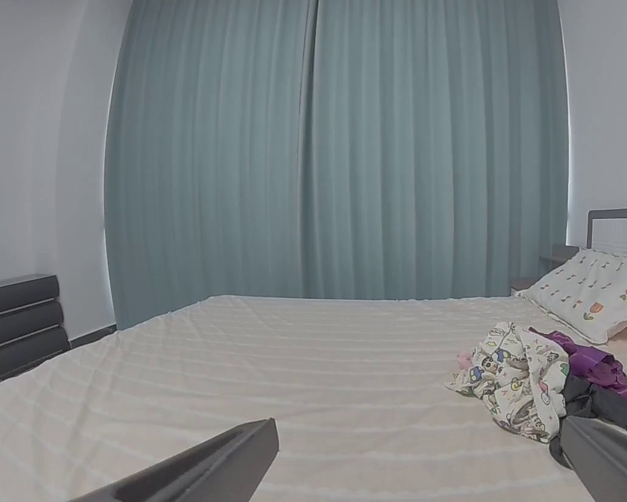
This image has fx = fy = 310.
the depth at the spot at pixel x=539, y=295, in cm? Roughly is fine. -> 113
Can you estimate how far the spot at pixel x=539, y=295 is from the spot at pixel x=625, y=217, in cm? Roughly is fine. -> 52
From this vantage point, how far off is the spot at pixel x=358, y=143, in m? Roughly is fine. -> 1.82
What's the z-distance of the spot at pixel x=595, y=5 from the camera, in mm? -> 923
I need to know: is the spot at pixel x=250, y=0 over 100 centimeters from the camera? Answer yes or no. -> Yes.
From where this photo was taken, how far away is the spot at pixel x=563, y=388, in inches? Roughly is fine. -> 16
